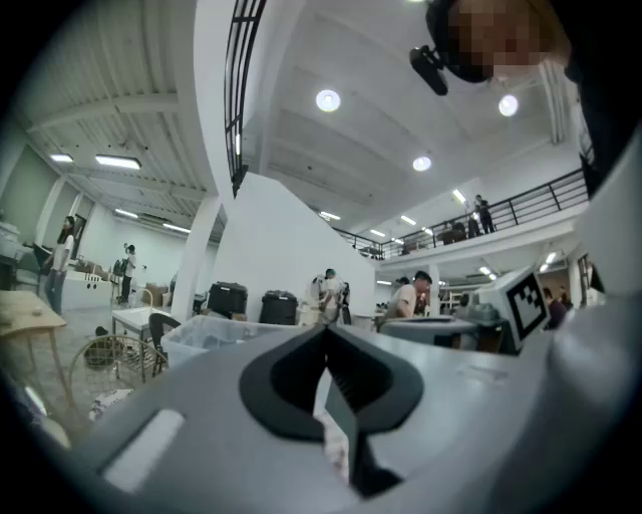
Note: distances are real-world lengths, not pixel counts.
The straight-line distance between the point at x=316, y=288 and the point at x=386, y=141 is 5.3 meters.
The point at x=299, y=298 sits 3.2 meters from the camera.
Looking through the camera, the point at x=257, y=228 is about 3.1 meters away.
